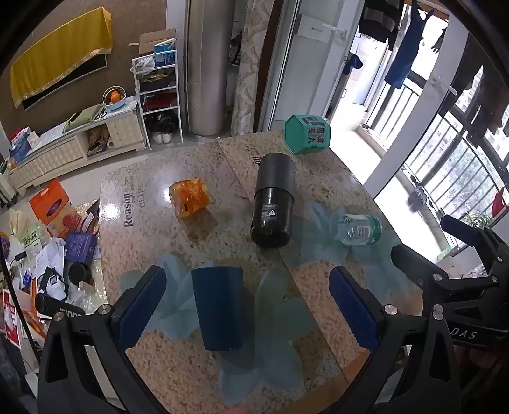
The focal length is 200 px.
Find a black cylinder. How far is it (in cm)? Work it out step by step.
Position in the image: (272, 199)
Opposite edges: (253, 198), (294, 202)
Size in pixels = √((294 − 253)² + (202 − 198)²) = 41 px
Real size ≈ 7.2 cm
Depth = focal length × real size ÷ size in pixels = 200 × 7.2 ÷ 41 = 35.1 cm
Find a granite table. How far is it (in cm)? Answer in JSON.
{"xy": [197, 376], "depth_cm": 21.2}
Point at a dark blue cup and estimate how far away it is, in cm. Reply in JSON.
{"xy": [219, 307], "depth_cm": 22.7}
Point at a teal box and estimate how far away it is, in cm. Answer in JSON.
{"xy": [307, 134], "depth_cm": 43.6}
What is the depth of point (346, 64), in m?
1.12
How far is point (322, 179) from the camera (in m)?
0.47
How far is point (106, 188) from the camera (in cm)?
37.2
